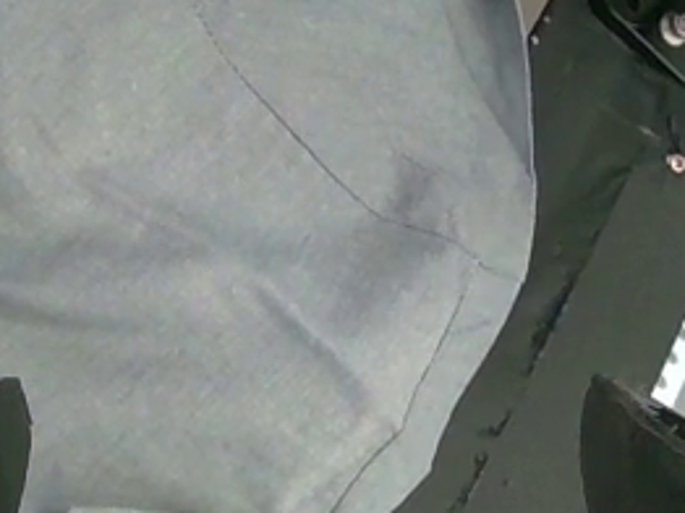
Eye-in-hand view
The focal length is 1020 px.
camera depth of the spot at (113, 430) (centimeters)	29.5
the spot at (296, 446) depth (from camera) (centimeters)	31.5
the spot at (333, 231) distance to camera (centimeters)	33.6
